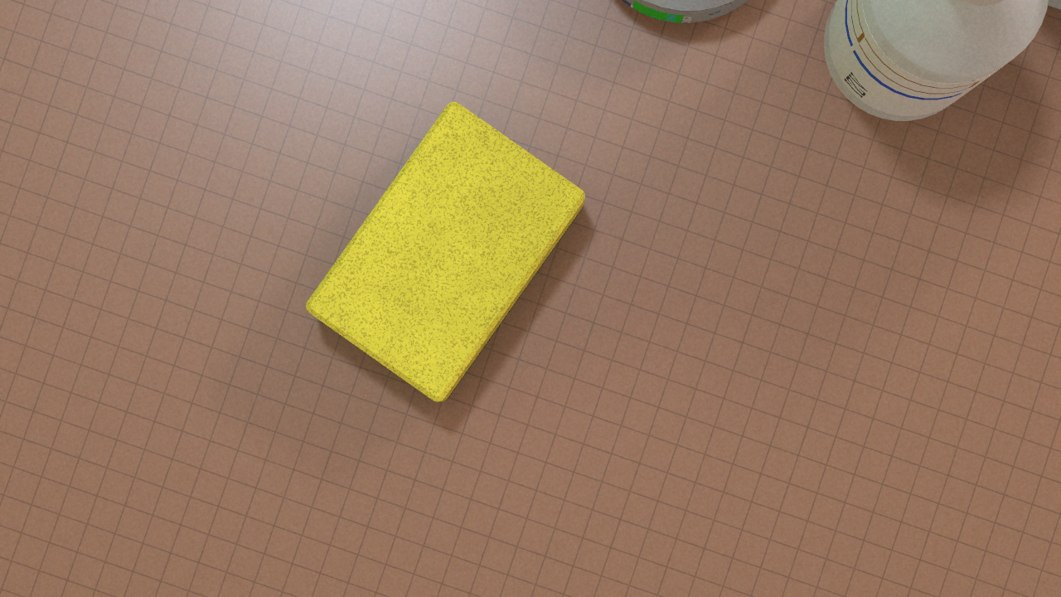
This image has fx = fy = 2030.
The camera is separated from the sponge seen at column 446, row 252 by 83.1 cm.
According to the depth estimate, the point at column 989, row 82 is 87.4 cm from the camera.
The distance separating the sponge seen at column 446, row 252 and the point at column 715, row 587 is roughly 18.4 cm.
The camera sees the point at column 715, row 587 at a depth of 86.3 cm.
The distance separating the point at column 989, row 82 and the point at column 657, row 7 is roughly 14.9 cm.
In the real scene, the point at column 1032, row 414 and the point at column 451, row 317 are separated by 25.2 cm, point to point.
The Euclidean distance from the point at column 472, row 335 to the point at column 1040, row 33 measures 27.9 cm.
